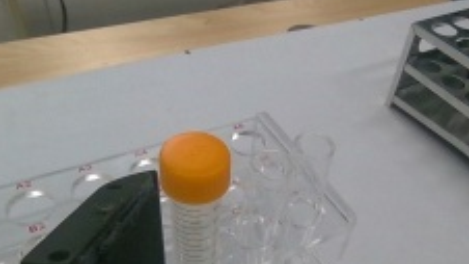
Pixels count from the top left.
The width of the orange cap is 1.9 cm.
